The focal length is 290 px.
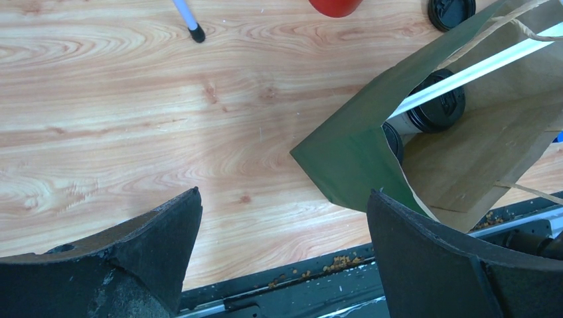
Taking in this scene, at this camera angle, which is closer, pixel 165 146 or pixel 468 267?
pixel 468 267

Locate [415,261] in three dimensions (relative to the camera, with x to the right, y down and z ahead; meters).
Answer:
(0.043, 0.033, 0.095)

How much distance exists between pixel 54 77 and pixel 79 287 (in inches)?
17.66

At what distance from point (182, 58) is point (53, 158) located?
8.78 inches

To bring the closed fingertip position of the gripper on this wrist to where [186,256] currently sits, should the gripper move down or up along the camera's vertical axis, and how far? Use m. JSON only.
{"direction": "down", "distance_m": 0.025}

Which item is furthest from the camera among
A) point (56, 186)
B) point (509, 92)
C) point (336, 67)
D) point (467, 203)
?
point (336, 67)

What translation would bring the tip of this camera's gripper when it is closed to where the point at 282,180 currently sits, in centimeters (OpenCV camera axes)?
(-0.5, 1.3, 31.0)

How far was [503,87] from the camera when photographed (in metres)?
0.33

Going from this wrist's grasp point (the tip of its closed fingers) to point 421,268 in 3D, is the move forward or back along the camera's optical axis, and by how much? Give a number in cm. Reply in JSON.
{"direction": "back", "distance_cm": 5.9}

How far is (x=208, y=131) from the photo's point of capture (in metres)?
0.43

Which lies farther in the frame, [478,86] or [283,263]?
[283,263]

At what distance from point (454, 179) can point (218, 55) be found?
0.36 m

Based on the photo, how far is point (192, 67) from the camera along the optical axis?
1.415ft

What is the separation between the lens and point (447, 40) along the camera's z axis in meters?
0.26

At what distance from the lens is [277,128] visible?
461 millimetres

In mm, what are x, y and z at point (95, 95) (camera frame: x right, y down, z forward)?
(-268, -93, 398)

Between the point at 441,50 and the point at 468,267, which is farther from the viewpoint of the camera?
the point at 441,50

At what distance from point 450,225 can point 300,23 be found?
15.34 inches

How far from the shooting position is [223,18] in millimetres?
444

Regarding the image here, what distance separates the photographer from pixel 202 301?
43.2 cm

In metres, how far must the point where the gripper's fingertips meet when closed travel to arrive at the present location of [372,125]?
0.11

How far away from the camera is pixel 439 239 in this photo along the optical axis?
0.09m

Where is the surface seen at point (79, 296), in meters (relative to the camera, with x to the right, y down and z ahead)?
(-0.044, 0.029, 0.060)

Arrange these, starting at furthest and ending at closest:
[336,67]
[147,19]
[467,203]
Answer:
[336,67] > [147,19] > [467,203]

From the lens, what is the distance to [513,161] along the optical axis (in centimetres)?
24.6

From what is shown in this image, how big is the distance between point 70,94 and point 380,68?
48.5 centimetres

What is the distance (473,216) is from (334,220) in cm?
27.1
